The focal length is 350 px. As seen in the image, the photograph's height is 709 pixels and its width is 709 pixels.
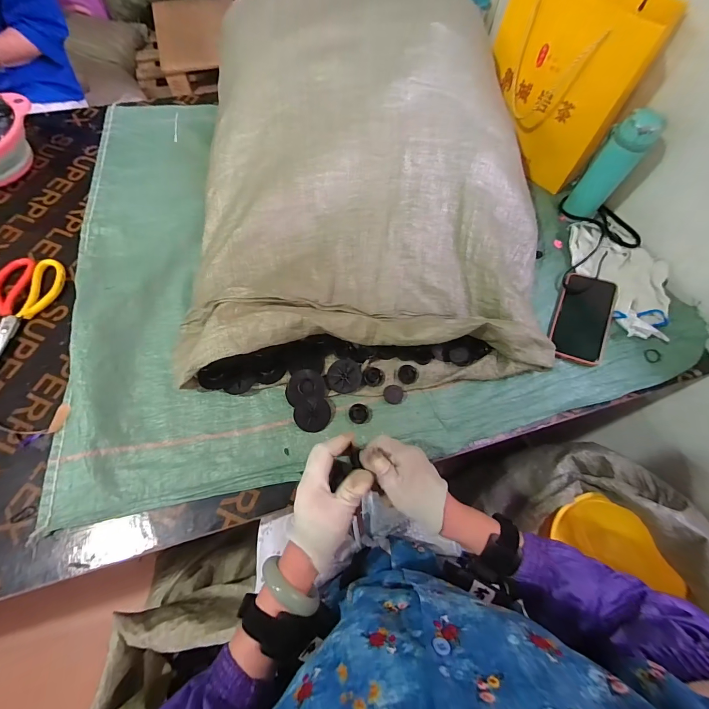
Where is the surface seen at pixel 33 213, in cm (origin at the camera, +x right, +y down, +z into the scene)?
(-57.5, -25.2, 62.1)

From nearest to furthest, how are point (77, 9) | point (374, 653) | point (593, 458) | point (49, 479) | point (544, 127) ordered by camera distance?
point (374, 653) → point (49, 479) → point (593, 458) → point (544, 127) → point (77, 9)

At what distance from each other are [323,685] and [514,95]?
33.42 inches

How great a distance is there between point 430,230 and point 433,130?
0.462 feet

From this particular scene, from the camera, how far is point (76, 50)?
1612mm

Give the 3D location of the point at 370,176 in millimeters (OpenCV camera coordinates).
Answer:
(23, -265, 516)

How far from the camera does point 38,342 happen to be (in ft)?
1.721

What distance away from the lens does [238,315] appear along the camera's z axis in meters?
0.431

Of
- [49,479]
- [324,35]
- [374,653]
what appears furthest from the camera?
[324,35]

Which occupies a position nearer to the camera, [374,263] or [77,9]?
[374,263]

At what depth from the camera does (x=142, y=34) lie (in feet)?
5.816

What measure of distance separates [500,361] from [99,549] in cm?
58.5

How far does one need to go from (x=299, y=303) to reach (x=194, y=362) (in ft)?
0.494

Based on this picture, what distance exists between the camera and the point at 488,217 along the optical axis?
1.688 ft

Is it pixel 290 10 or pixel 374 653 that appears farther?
pixel 290 10

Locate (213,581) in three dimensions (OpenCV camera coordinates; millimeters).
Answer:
(-293, 470, 718)

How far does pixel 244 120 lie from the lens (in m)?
0.533

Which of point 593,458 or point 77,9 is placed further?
point 77,9

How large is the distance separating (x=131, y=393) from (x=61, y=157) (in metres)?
0.540

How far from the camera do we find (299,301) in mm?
461

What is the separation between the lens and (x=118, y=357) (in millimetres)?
505

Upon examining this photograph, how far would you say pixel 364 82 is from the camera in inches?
19.65

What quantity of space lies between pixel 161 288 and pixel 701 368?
85.0 centimetres
